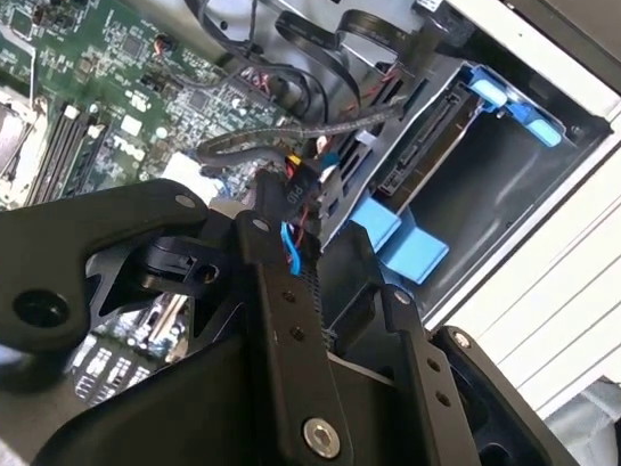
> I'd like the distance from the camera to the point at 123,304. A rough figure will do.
0.11 meters.
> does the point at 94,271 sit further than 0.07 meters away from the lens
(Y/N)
Y.
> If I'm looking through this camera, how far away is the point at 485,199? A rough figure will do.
0.26 meters.
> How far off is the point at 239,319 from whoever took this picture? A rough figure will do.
0.09 meters.
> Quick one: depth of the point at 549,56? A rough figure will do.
0.18 meters.
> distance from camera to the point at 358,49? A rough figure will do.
0.24 meters.
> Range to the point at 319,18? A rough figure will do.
0.24 meters.
